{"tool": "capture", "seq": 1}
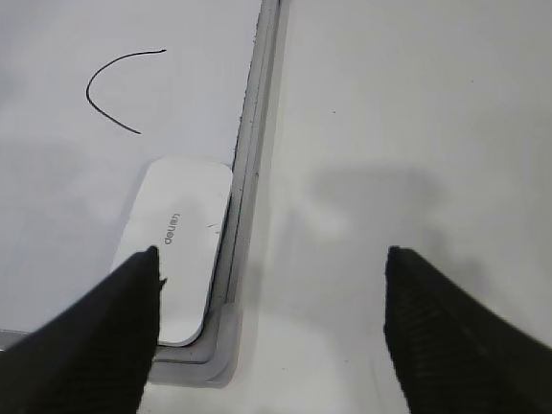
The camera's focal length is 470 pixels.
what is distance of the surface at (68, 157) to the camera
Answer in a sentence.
Measured from the camera, the surface at (68, 157) is 38.4 centimeters away.
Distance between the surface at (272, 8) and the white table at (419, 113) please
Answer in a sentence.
The direct distance between the surface at (272, 8) and the white table at (419, 113) works out to 19.5 centimeters.
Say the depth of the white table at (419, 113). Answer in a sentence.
In camera coordinates, the white table at (419, 113) has a depth of 43.0 centimeters.
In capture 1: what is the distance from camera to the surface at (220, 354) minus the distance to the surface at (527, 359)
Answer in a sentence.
From the camera, the surface at (220, 354) is more distant than the surface at (527, 359) by 22.8 centimeters.
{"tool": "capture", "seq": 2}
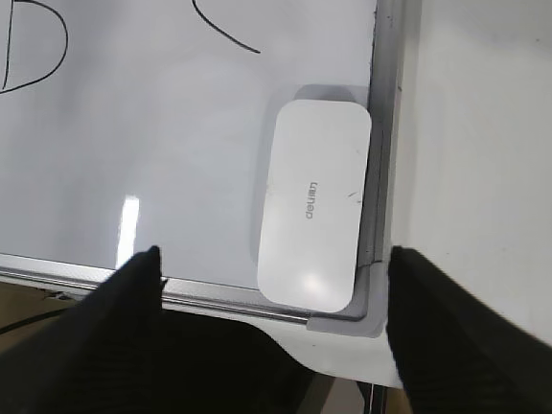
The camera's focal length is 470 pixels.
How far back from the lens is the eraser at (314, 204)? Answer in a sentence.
The eraser at (314, 204) is at a depth of 29.7 centimeters.
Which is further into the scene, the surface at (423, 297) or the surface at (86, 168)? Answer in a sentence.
Ranking the surface at (423, 297) and the surface at (86, 168) by depth, the farther comes out as the surface at (86, 168).
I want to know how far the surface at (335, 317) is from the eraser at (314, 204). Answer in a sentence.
The segment joining the surface at (335, 317) and the eraser at (314, 204) has a length of 8.0 centimeters.
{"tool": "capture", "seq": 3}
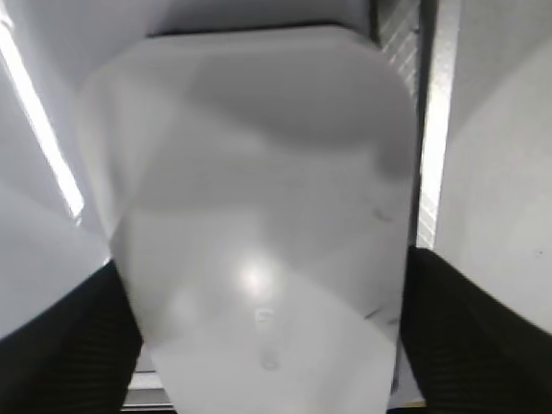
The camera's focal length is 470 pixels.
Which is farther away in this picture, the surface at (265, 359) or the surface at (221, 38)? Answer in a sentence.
Between the surface at (265, 359) and the surface at (221, 38), the more distant from the lens is the surface at (265, 359).
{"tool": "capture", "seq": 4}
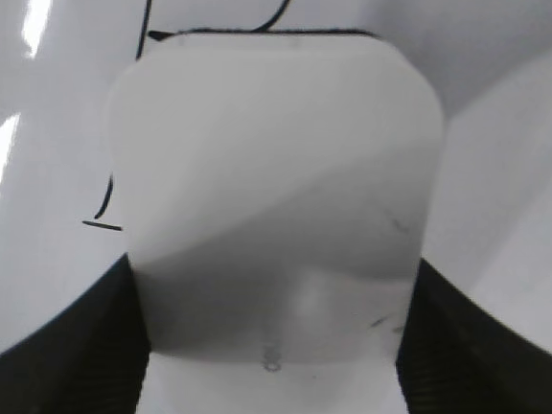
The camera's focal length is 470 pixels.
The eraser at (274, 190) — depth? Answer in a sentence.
The z-distance from the camera to the eraser at (274, 190) is 8.9 centimeters.
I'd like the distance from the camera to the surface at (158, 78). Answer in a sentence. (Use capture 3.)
Seen from the camera, the surface at (158, 78) lies at a depth of 7.6 centimeters.
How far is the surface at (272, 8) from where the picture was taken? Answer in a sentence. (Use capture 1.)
The scene depth at the surface at (272, 8) is 49.3 centimeters.
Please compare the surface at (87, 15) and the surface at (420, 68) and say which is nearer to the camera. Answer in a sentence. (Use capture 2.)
Comparing the surface at (87, 15) and the surface at (420, 68), the smaller distance from the camera belongs to the surface at (420, 68).
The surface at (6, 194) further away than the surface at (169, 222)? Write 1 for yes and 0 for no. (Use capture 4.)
1
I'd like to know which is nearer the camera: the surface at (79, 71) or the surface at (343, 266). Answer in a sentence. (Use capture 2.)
Depth-wise, of the surface at (79, 71) and the surface at (343, 266), the nearer is the surface at (343, 266).
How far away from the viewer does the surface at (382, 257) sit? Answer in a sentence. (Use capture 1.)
The surface at (382, 257) sits 35.3 centimeters from the camera.
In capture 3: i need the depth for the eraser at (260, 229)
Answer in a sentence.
The camera sees the eraser at (260, 229) at a depth of 9.1 centimeters.
